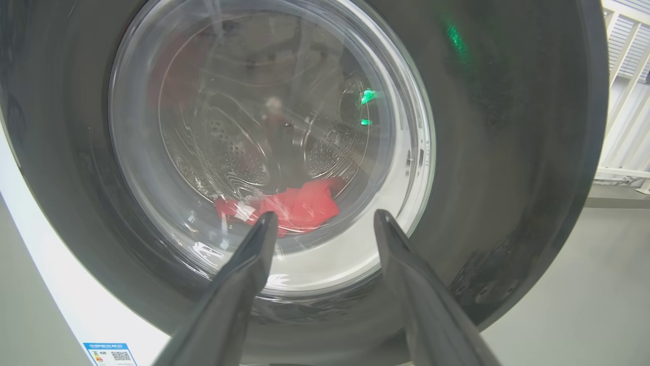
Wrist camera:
The z-distance from the camera to the surface at [518, 336] is 58.4 centimetres.
The depth of the surface at [363, 36] is 24.2 centimetres.
Seen from the camera, the surface at [150, 349] lies at a depth of 37.7 centimetres.
The surface at [363, 36] and the surface at [150, 349] sit about 53.9 centimetres from each other.
The camera is separated from the surface at [60, 266] by 29.2 centimetres.
